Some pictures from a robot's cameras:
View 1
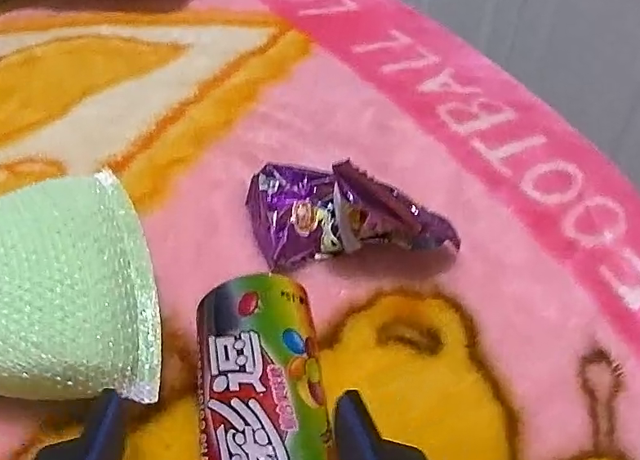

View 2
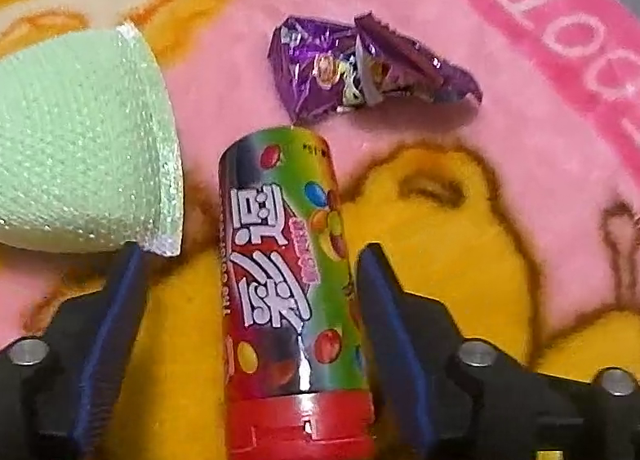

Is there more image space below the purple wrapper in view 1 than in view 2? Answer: no
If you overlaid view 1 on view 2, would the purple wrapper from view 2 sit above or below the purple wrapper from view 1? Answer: above
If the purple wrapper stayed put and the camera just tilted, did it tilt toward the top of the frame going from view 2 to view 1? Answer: yes
